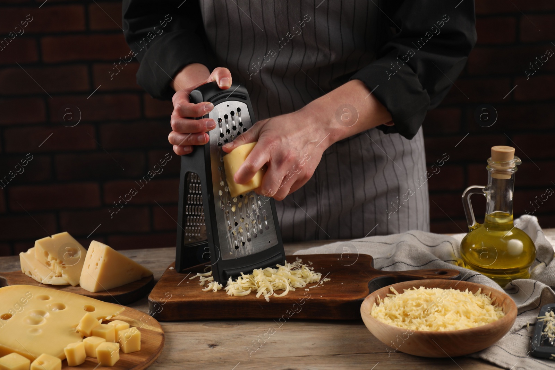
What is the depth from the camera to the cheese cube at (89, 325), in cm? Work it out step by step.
Edge pixels: (95, 318), (82, 335)
Actual size across the line of sight ≈ 2.6 cm
Size in the image = sqrt((95 - 82)^2 + (335 - 318)^2) = 21 px
Focal length ≈ 1200 px
Depth = focal length * actual size / size in the image = 1200 * 2.6 / 21 = 148.6 cm
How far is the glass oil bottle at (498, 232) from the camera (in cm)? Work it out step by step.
Edge pixels: (501, 145), (501, 286)
Actual size across the line of sight ≈ 17.7 cm
Size in the image = 286 - 145 = 141 px
Depth = focal length * actual size / size in the image = 1200 * 17.7 / 141 = 150.6 cm
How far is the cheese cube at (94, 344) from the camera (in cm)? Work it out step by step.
Edge pixels: (82, 341), (105, 341)
Actual size across the line of sight ≈ 2.6 cm
Size in the image = 105 - 82 = 23 px
Depth = focal length * actual size / size in the image = 1200 * 2.6 / 23 = 135.7 cm
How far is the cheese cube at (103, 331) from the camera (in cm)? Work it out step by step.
Edge pixels: (91, 333), (115, 333)
Actual size across the line of sight ≈ 2.8 cm
Size in the image = 115 - 91 = 24 px
Depth = focal length * actual size / size in the image = 1200 * 2.8 / 24 = 140.0 cm
